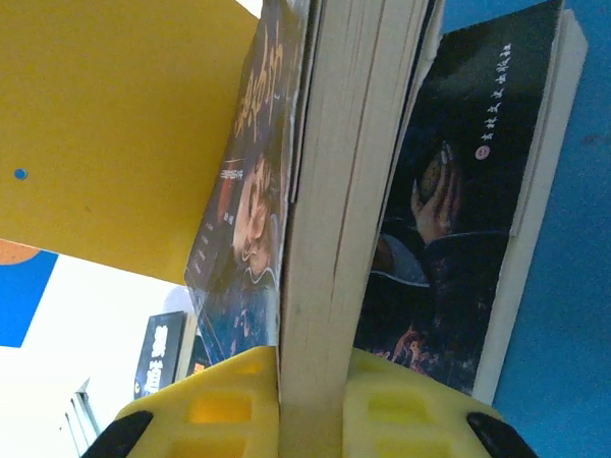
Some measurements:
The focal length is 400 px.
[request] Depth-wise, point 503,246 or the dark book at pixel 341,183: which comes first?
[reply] dark book at pixel 341,183
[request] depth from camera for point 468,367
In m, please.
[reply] 0.122
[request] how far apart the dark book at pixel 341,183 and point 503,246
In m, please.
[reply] 0.086
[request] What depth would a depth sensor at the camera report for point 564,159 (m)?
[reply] 0.130
